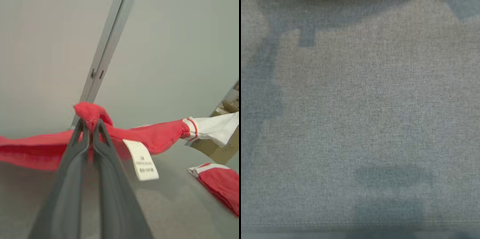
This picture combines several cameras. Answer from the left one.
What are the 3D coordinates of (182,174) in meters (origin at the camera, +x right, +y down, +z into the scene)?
(0.155, 0.138, 0.451)

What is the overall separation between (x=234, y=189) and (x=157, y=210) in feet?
0.712

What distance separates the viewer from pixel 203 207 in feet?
1.237

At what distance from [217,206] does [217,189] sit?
3.6cm

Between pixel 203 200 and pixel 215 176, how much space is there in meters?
0.074

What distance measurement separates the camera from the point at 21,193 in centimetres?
21.3

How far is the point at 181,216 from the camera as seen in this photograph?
32.6 centimetres

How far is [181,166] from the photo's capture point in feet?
1.586

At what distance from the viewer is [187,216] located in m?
0.334

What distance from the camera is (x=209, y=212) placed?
377 mm

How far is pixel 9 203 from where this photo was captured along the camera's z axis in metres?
0.193

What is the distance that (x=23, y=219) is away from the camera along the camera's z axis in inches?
7.37

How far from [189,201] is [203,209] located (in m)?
0.030

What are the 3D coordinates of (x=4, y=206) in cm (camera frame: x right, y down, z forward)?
(-14.8, 11.5, 18.6)

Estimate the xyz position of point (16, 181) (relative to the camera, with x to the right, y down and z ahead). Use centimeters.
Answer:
(-15.5, 9.6, 22.4)

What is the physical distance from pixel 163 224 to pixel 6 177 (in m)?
0.264

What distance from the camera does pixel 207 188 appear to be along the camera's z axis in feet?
1.428
